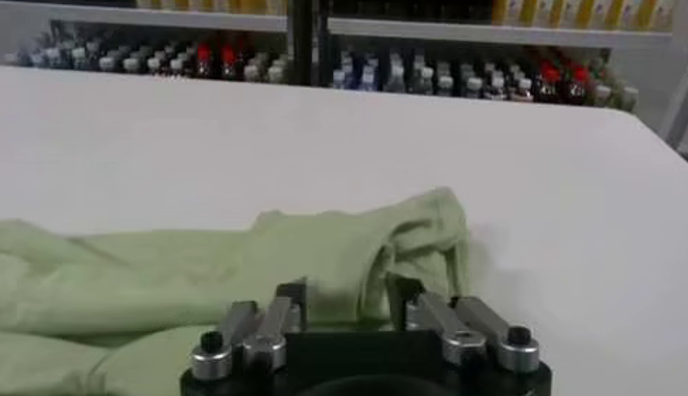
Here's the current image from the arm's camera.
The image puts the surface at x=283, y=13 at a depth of 122 centimeters.
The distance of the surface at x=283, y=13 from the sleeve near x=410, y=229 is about 109 centimeters.
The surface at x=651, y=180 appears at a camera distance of 42 centimeters.
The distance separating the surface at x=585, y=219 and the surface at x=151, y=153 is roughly 38 centimeters.
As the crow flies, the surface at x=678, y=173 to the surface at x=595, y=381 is 29 centimeters.
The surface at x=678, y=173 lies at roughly 44 centimeters from the camera.
